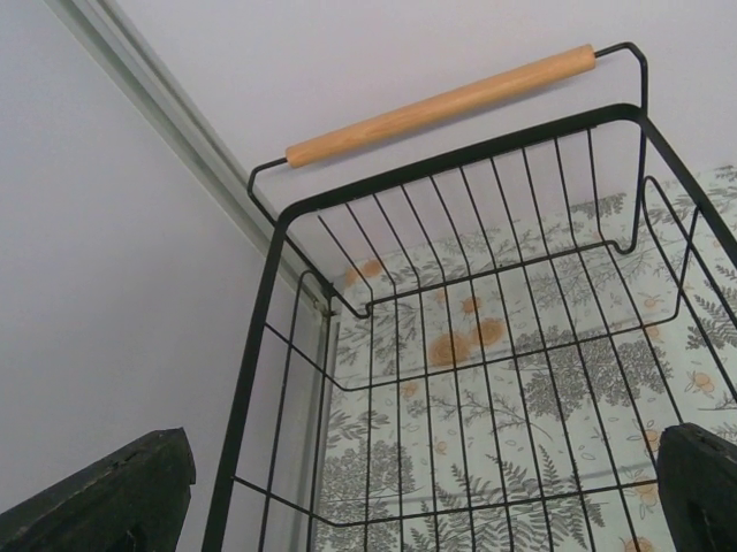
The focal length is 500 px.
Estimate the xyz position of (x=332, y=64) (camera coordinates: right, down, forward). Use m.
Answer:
(-0.030, -0.179, 0.425)

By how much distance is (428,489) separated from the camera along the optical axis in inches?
15.65

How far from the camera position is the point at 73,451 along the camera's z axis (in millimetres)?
311

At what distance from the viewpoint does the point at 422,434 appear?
0.431 meters

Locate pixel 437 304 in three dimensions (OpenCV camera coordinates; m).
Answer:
(0.072, 0.029, 0.514)

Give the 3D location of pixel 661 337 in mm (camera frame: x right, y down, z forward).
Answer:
(243, 51, 391)

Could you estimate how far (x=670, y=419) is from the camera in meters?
0.351

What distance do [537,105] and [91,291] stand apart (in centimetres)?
38.4

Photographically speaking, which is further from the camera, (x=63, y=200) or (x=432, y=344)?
(x=432, y=344)

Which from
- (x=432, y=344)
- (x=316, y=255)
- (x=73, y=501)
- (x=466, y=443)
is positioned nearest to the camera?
(x=73, y=501)

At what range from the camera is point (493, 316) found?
0.476m

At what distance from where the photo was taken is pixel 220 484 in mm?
300

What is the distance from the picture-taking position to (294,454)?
0.462 m

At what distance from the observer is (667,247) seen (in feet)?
1.446

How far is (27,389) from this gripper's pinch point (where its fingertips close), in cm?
28.7

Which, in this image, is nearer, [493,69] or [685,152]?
[493,69]

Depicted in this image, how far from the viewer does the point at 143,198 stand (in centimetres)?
41.1

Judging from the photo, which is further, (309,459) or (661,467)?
(309,459)

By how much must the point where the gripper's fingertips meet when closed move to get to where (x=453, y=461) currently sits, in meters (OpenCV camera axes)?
(0.060, 0.118, 0.308)

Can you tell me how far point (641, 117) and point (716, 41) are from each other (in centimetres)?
12.0

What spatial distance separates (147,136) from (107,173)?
6.3 centimetres

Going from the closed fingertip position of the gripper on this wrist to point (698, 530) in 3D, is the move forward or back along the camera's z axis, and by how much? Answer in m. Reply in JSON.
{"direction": "back", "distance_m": 0.018}

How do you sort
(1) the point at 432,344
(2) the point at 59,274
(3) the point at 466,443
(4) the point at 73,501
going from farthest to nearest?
1. (1) the point at 432,344
2. (3) the point at 466,443
3. (2) the point at 59,274
4. (4) the point at 73,501

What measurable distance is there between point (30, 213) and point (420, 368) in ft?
1.063

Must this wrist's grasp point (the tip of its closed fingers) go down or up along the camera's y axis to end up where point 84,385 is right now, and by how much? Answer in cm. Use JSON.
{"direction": "down", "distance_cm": 3.5}

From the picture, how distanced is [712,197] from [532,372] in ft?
0.825

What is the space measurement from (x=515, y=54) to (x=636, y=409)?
0.991 feet
